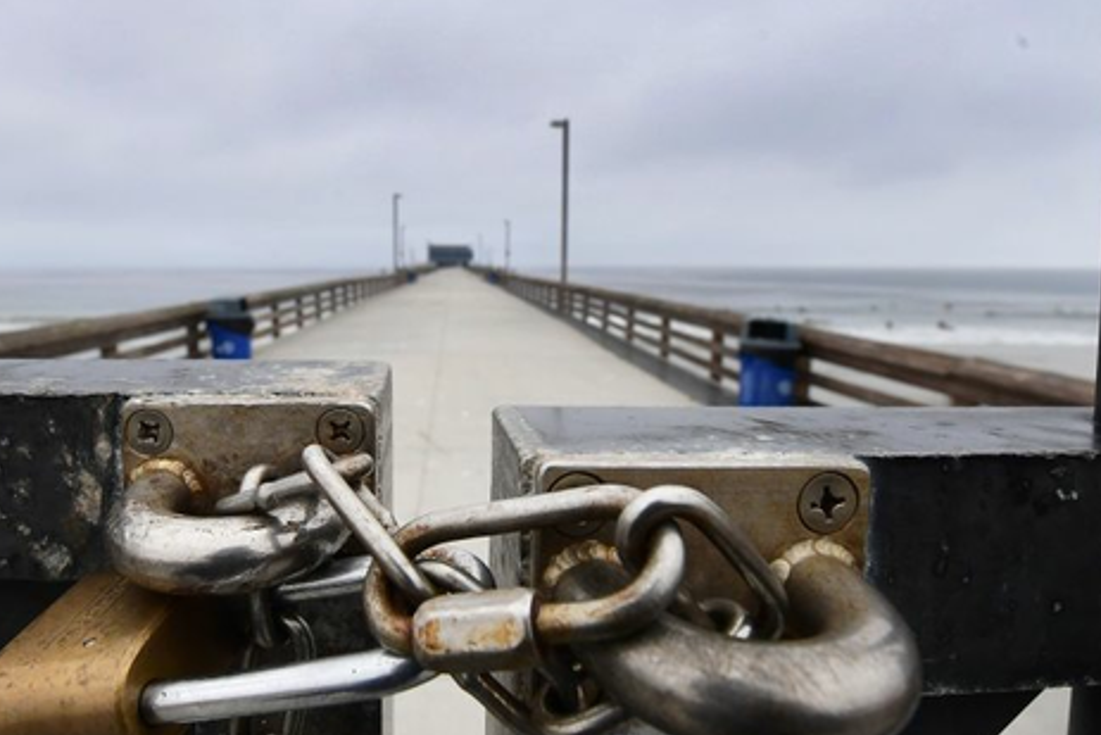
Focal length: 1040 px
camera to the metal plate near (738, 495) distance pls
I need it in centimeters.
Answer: 19.2cm
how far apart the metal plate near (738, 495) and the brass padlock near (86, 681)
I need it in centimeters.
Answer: 11.8cm
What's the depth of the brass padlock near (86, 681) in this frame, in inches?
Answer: 6.8in
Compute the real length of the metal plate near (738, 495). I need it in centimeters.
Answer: 6.2cm
